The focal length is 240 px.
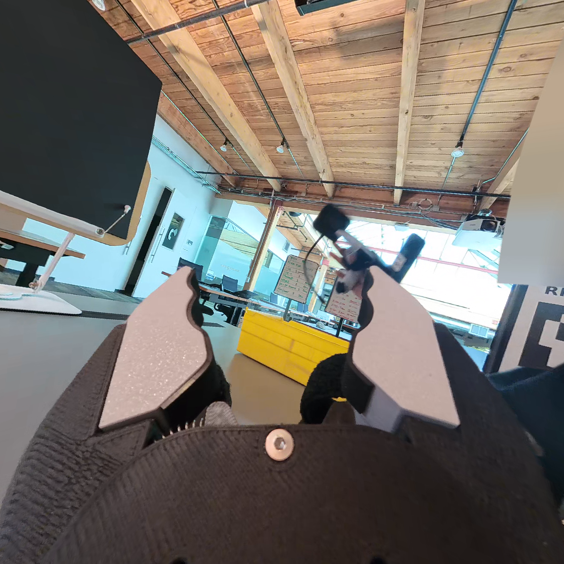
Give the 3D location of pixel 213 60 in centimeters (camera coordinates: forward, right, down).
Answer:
(300.3, -86.3, -280.5)

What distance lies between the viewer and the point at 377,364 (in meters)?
0.071

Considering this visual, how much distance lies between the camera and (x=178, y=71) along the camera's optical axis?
3352 millimetres

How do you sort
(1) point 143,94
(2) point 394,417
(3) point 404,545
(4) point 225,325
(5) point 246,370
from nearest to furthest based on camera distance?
(3) point 404,545, (2) point 394,417, (5) point 246,370, (1) point 143,94, (4) point 225,325

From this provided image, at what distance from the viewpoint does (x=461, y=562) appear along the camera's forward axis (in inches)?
1.42

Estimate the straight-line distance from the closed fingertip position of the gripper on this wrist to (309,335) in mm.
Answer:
364

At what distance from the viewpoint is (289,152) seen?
430.6cm

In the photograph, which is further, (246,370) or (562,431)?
(246,370)

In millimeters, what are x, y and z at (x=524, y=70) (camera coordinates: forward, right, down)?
(2062, 2113, -1847)

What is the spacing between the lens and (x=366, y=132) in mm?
3290

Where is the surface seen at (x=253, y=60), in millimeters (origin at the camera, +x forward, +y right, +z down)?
(2811, -333, -2633)

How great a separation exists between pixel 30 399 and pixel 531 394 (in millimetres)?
390

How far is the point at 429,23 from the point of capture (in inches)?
78.00

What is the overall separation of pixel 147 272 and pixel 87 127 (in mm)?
5077

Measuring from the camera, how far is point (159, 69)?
3.420 m

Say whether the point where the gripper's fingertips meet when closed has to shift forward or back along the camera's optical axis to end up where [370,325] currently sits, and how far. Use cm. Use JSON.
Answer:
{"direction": "back", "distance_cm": 5.9}

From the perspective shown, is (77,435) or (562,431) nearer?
(77,435)

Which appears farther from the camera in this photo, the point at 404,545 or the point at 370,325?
the point at 370,325

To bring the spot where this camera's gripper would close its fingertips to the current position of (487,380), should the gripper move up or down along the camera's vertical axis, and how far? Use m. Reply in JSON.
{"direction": "down", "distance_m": 0.037}

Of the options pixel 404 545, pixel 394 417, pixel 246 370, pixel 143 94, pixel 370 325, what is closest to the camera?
pixel 404 545

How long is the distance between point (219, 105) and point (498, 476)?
4294 millimetres

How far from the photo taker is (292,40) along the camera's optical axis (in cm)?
246.6

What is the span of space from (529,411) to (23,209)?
2.124 feet

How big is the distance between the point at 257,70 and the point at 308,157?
160.1 cm

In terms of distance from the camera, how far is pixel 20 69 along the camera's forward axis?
374mm

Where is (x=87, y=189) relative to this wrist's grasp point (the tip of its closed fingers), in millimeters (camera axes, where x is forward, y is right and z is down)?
(310, -371, -167)

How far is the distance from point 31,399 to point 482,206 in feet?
15.636
